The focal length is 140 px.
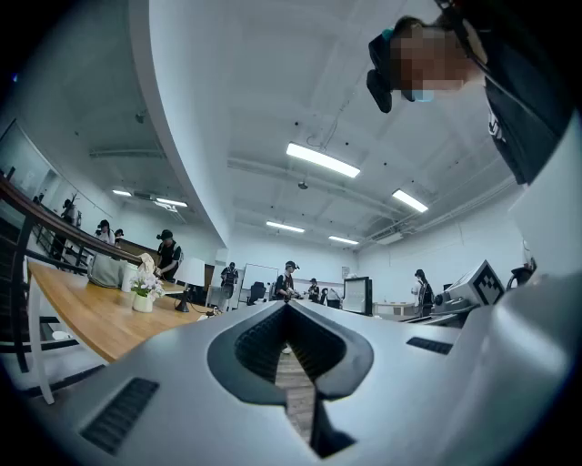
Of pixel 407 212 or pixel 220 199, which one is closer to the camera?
pixel 220 199

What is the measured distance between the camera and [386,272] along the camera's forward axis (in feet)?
14.436

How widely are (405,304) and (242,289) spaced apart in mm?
4846

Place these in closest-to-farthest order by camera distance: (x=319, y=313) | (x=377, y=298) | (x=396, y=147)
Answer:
(x=319, y=313) < (x=396, y=147) < (x=377, y=298)

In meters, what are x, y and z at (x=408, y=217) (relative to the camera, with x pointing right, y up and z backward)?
(3.581, 0.449, -3.311)

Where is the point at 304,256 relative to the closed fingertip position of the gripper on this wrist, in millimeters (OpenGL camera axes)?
(615, -870, -5271)

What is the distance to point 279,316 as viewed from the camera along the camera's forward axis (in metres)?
0.095

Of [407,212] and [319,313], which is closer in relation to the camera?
[319,313]

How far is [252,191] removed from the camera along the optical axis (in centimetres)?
370.5

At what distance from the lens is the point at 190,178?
156.6cm

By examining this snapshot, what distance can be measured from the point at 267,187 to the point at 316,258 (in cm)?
341.7

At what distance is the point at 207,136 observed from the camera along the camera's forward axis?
1619mm

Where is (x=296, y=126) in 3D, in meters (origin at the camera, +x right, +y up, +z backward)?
(0.151, 1.925, -2.100)

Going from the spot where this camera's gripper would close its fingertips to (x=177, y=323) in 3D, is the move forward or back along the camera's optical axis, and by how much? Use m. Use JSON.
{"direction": "forward", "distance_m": 0.365}

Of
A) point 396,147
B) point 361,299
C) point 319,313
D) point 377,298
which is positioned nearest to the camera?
point 319,313

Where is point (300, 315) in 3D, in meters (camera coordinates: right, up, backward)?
(0.009, -0.058, -0.089)

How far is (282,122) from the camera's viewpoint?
2058 millimetres

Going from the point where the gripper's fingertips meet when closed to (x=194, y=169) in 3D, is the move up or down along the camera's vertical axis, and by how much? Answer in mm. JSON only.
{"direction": "up", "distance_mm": 932}

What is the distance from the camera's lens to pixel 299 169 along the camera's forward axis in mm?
3009

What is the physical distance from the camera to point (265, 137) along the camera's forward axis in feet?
7.743

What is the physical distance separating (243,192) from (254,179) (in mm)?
655

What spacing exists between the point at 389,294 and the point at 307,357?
565.9 centimetres

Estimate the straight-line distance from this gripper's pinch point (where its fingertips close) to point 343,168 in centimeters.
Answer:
225.5

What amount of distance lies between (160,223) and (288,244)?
5160mm

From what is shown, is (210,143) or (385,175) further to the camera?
(385,175)

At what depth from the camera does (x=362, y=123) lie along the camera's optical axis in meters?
1.876

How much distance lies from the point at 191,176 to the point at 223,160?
1.170 meters
